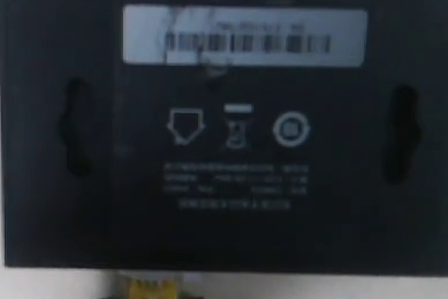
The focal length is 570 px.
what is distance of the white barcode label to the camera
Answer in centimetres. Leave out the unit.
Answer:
8.7
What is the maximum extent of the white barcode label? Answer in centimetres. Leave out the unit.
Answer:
3.8
